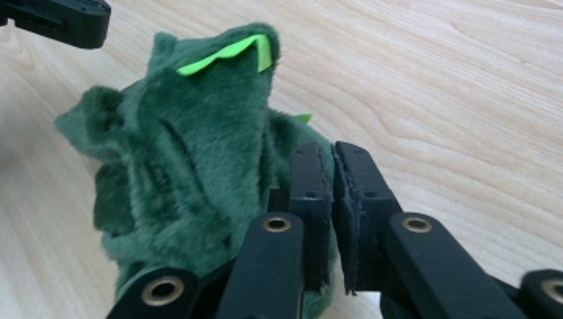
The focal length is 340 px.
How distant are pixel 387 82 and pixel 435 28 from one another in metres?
0.064

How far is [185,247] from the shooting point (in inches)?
4.08

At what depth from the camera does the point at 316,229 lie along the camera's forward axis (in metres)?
0.078

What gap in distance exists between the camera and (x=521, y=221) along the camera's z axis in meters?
0.158

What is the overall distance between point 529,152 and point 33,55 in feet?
1.406

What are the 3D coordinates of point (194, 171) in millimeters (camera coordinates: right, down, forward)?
(-33, 4, 131)

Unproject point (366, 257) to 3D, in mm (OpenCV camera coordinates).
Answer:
(20, 22, 78)

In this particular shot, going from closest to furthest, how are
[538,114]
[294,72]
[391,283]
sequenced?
[391,283], [538,114], [294,72]

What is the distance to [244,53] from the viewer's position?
0.128 m

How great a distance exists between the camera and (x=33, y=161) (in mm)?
260

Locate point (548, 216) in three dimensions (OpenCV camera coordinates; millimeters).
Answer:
(127, 27, 156)

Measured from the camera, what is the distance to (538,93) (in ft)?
0.635

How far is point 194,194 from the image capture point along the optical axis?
0.129 m

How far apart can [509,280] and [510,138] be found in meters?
0.080

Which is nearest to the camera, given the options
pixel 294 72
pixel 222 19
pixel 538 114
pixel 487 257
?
pixel 487 257

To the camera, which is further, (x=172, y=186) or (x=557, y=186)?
(x=557, y=186)

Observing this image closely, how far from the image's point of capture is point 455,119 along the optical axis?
0.646 ft

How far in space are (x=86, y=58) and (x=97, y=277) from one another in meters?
0.218

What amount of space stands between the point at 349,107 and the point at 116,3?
300 mm

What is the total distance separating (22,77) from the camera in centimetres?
32.8

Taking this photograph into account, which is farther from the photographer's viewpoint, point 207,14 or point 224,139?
point 207,14

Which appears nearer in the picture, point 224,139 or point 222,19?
point 224,139

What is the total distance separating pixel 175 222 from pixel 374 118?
14.0 cm
